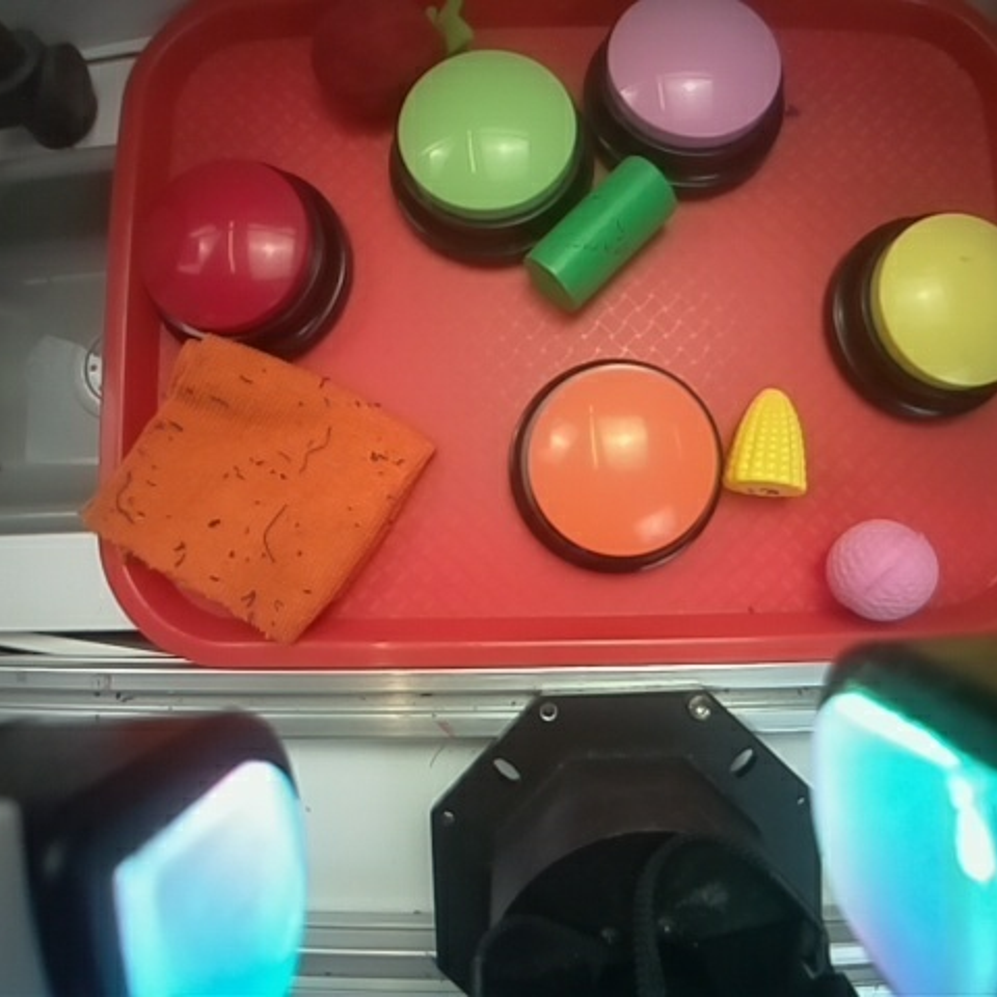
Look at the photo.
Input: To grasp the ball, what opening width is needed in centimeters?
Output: About 4.3 cm
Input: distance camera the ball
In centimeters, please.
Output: About 26.0 cm
